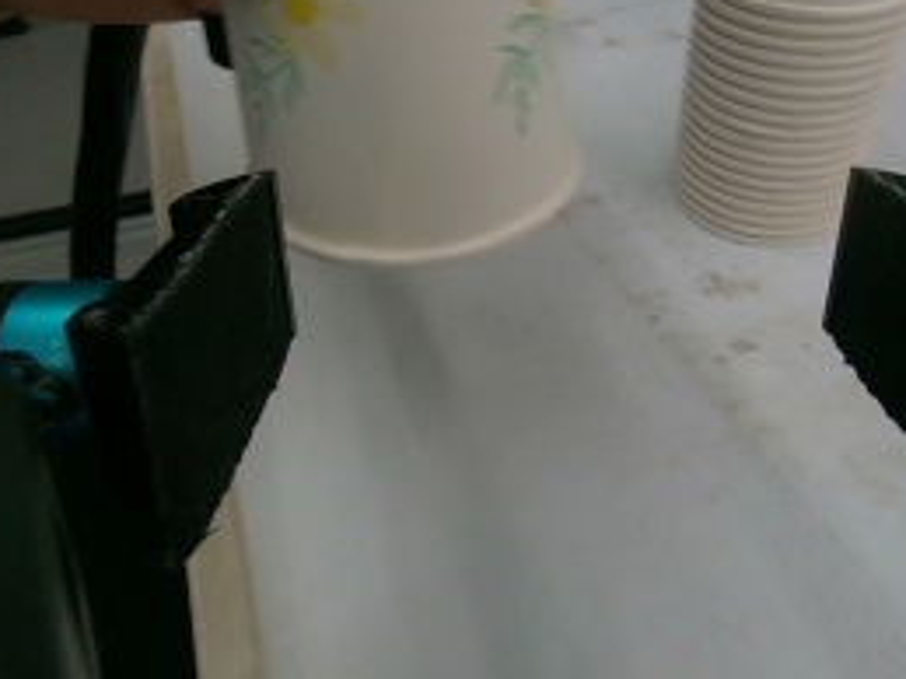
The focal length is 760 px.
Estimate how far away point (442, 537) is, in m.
0.201
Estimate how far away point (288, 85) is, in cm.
12.1
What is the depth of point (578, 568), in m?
0.193
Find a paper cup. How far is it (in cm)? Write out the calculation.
Position in the image: (411, 131)
Opposite edges: (237, 64), (552, 22)
Size in the image = √((552 - 237)² + (64 - 22)²) = 318 px
Actual size ≈ 5.3 cm
Distance from the camera = focal length × actual size / size in the image = 760 × 5.3 / 318 = 12.7 cm
